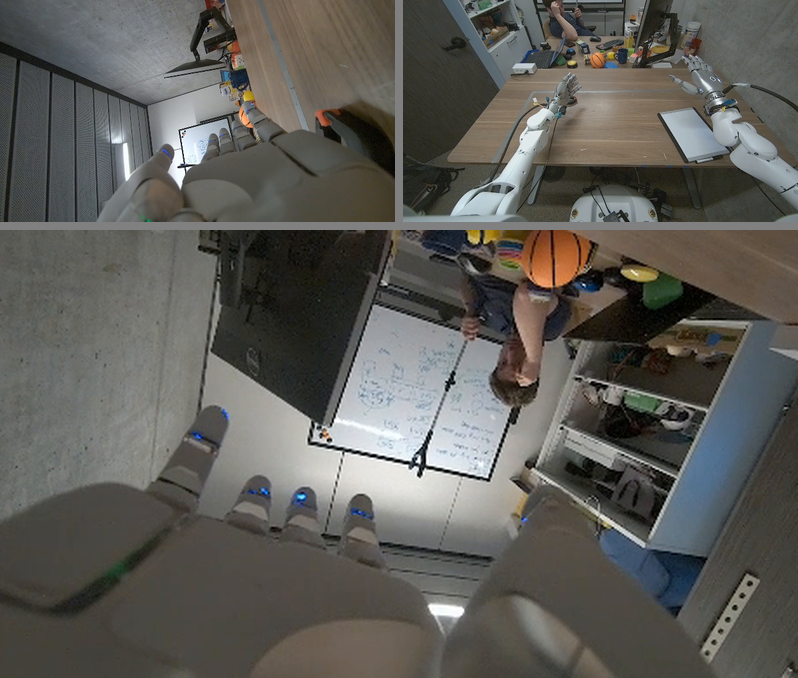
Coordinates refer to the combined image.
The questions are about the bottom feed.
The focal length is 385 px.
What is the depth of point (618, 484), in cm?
227.0
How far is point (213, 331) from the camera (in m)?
2.110
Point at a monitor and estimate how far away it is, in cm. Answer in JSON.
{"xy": [292, 298], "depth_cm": 87.7}
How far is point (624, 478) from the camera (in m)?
2.208
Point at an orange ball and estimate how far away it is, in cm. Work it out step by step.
Position in the image: (555, 253)
Edges: (525, 245), (581, 271)
Span in the image = sqrt((581 - 525)**2 + (271 - 245)**2) = 62 px
Actual span ~ 10.9 cm
Depth = focal length * actual span / span in the image = 385 * 10.9 / 62 = 67.7 cm
